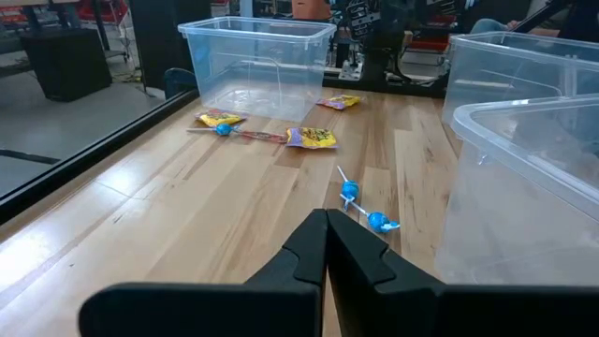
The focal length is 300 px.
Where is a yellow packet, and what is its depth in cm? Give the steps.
Pixel: (304, 137)
Edge pixels: (287, 136), (335, 140)
Apparent size = sqrt((335 - 287)^2 + (140 - 136)^2) = 48 px
True size: about 7.7 cm
Distance = focal length * true size / apparent size = 300 * 7.7 / 48 = 48.1 cm
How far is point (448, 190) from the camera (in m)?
0.39
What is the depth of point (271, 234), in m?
0.31
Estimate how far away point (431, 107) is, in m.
0.64
